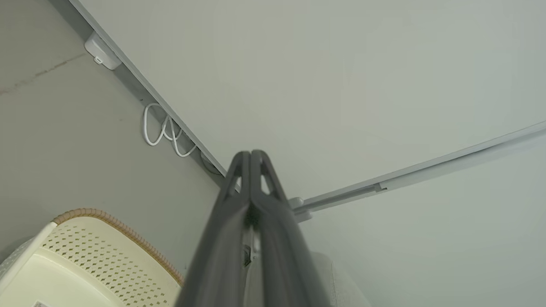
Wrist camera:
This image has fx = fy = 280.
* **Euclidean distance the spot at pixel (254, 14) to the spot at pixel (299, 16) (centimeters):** 9.9
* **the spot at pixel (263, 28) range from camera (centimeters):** 61.5
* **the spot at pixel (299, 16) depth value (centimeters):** 59.6
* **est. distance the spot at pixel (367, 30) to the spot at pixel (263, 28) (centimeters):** 23.3
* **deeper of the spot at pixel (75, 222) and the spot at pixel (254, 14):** spot at pixel (254, 14)
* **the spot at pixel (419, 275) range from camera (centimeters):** 118.3
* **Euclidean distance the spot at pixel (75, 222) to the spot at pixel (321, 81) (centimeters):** 58.5
